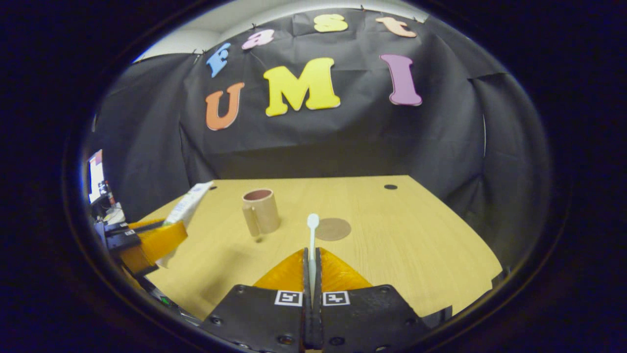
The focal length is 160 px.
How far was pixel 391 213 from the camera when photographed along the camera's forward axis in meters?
0.384

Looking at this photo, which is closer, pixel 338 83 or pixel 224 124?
pixel 338 83

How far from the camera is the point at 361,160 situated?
0.670 m

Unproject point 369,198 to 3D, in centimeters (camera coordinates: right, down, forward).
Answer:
(17.8, 6.4, 49.0)

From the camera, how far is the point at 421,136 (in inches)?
21.48

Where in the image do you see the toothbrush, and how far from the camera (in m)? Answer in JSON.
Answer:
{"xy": [312, 223], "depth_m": 0.166}

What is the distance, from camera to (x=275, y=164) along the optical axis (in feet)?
2.471

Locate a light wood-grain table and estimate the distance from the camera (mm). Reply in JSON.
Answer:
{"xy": [401, 235], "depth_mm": 289}

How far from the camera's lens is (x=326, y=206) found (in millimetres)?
461

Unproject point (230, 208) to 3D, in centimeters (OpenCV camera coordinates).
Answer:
(-29.2, 11.0, 48.6)

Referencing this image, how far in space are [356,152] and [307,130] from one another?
242mm

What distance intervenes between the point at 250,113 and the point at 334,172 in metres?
0.558

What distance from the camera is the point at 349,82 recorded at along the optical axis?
0.549 m

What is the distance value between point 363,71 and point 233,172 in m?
0.904

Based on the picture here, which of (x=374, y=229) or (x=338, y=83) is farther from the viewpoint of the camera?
(x=338, y=83)

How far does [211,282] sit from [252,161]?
69.2 centimetres

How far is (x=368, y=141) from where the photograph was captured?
0.628 metres

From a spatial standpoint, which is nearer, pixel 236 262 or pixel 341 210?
pixel 236 262

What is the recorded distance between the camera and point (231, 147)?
0.779 m

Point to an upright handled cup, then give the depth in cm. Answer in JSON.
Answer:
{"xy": [261, 211], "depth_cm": 32.1}

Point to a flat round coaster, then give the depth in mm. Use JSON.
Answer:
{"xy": [333, 229], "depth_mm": 348}
